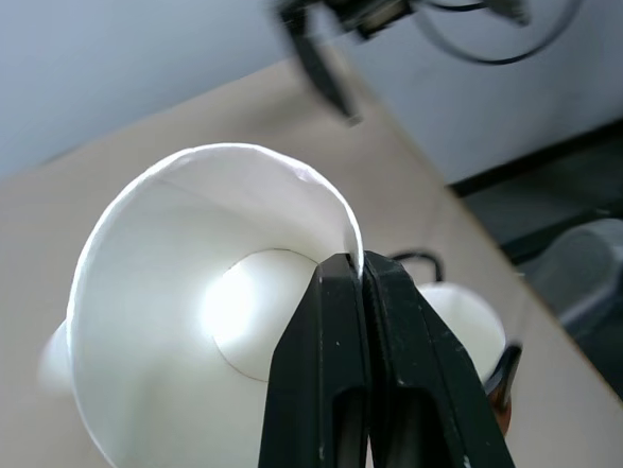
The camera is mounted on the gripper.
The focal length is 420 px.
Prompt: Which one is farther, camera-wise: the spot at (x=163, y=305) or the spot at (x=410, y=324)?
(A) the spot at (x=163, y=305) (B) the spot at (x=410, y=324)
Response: A

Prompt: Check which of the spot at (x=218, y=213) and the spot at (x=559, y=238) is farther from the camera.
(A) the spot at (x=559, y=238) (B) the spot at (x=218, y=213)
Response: A

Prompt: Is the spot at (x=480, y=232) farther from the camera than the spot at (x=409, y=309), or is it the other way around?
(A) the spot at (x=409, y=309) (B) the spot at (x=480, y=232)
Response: B

